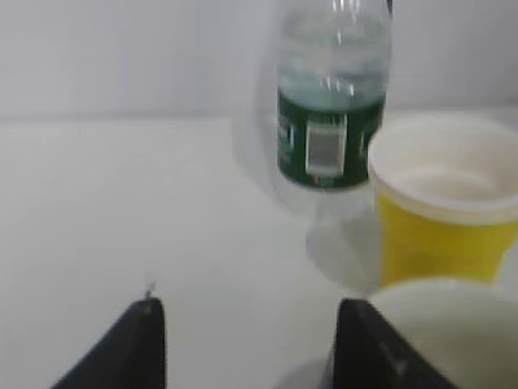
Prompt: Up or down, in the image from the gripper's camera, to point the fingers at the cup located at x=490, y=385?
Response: Down.

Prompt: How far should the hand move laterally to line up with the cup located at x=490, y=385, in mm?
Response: 85 mm right.

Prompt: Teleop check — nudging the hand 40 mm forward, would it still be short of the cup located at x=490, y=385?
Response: Yes.

